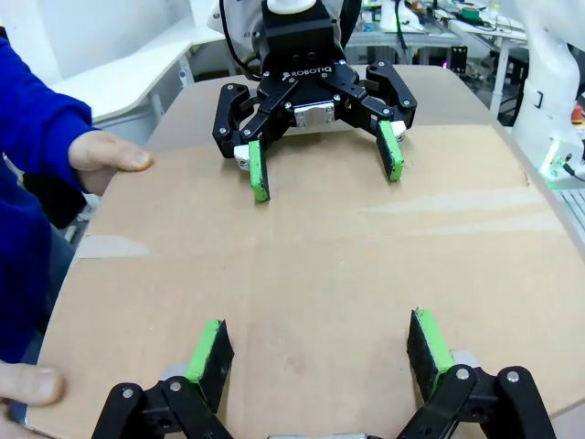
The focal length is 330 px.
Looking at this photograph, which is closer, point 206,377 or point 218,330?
point 206,377

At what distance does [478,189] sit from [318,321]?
13.6cm

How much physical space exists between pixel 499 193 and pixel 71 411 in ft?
0.909

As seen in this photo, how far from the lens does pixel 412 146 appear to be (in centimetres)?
24.5

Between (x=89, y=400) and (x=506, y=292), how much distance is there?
0.701ft

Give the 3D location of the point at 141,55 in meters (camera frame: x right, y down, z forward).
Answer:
(-0.563, -0.628, 1.033)

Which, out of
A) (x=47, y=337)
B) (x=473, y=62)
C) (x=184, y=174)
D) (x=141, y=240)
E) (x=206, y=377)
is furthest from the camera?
(x=473, y=62)

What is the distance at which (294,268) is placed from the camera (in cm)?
16.9

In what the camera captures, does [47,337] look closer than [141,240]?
Yes

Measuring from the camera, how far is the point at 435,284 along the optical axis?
151 mm

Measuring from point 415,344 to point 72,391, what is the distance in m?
0.164

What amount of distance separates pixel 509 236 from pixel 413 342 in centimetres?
9.5

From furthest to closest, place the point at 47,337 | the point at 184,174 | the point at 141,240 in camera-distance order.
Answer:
the point at 184,174
the point at 141,240
the point at 47,337

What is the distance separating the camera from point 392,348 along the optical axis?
13.2 cm

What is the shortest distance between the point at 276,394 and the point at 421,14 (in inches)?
81.98

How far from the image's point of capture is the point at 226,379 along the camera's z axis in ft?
0.428

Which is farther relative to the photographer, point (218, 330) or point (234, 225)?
point (234, 225)

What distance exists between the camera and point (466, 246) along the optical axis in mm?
164

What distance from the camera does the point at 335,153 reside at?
0.251 metres

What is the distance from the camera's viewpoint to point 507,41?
1260 mm

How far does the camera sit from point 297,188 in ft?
0.721

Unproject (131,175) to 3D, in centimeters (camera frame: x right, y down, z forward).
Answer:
(-14.2, -4.3, 26.6)

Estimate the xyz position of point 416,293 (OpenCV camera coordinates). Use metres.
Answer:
(0.059, 0.033, 0.150)
